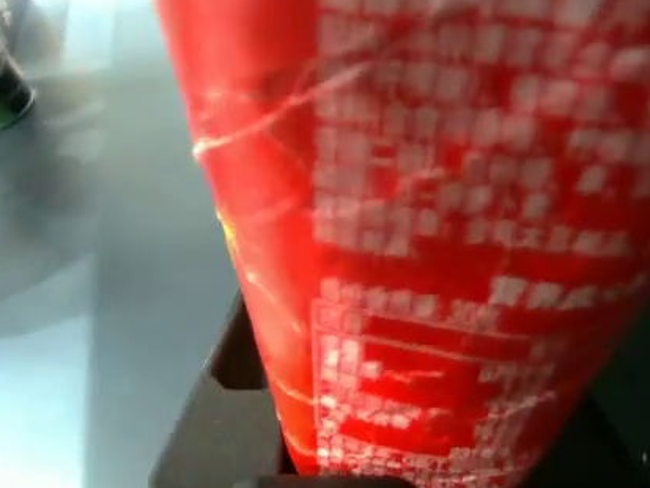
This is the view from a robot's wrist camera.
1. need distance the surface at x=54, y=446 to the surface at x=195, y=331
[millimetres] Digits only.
67
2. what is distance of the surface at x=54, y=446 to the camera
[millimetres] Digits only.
194
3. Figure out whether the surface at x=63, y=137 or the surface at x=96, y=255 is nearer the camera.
surface at x=96, y=255
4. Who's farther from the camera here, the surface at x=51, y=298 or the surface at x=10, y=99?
surface at x=10, y=99
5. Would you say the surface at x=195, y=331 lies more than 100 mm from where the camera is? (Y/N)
Y
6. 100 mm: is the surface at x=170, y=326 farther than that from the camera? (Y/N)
Y
